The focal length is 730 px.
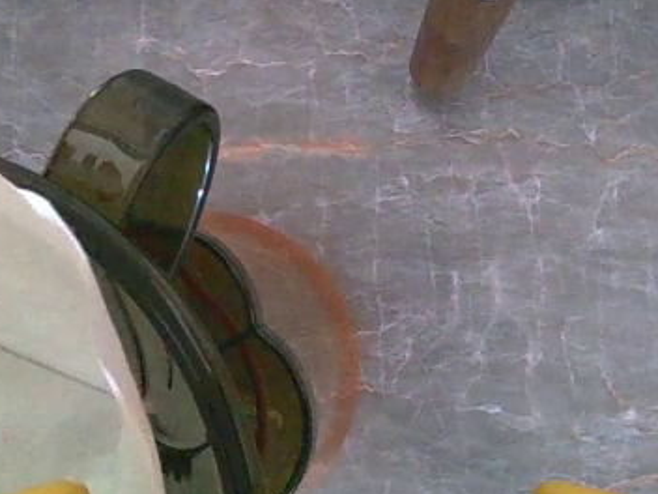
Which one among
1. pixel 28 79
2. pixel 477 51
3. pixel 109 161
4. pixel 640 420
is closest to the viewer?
pixel 109 161

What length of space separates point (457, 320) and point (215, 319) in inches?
4.37

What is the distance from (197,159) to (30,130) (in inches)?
7.22

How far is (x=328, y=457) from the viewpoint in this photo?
0.821 feet

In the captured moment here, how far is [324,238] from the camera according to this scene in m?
0.25

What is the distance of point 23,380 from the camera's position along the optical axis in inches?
4.36

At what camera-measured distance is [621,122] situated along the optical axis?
0.24m

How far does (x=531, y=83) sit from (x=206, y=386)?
0.607 ft

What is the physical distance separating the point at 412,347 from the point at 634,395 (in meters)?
0.07

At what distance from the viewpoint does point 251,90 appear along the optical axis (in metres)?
0.26

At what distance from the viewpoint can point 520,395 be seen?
0.24 m

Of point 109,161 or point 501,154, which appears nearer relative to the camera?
point 109,161

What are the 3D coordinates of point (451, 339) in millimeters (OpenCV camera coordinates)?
(41, 31, 246)

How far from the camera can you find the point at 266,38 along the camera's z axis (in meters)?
0.26

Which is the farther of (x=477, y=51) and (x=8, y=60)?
(x=8, y=60)

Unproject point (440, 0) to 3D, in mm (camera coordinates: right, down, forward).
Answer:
(26, -58, 172)

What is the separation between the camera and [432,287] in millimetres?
247

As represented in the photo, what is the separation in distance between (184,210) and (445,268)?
0.486 feet

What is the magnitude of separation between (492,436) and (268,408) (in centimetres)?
11.4

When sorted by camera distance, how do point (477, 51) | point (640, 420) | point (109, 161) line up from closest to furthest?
point (109, 161) → point (477, 51) → point (640, 420)

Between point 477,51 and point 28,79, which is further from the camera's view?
point 28,79

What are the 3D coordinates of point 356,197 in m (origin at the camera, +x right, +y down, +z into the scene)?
(0.009, -0.017, 0.251)

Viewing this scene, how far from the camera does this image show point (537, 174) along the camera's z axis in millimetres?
243
